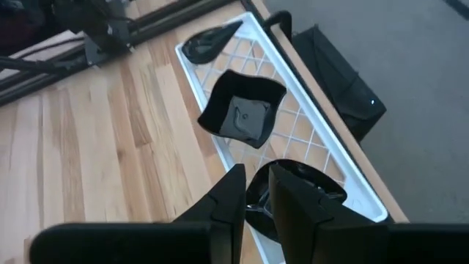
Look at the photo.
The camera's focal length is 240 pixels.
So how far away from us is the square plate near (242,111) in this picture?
32.3 centimetres
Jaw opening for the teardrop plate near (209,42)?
4.1 centimetres
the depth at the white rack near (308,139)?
30.8 centimetres
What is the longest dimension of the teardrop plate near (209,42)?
8.6 centimetres
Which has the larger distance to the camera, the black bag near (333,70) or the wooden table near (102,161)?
The black bag
